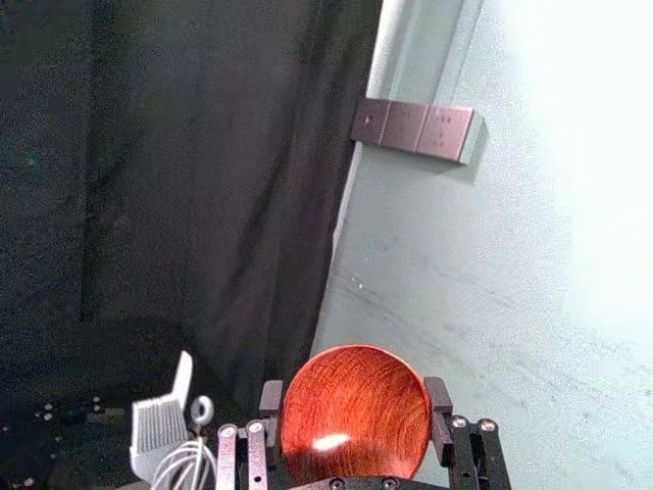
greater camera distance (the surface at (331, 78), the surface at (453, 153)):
The surface at (331, 78)
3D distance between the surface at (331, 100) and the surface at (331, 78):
1.7 in
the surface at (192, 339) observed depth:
33.8 in
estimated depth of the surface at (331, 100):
32.7 in
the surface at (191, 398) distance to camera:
26.6 in
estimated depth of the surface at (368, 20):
31.8 in
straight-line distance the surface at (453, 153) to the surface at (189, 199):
19.8 in
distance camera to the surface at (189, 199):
31.1 in
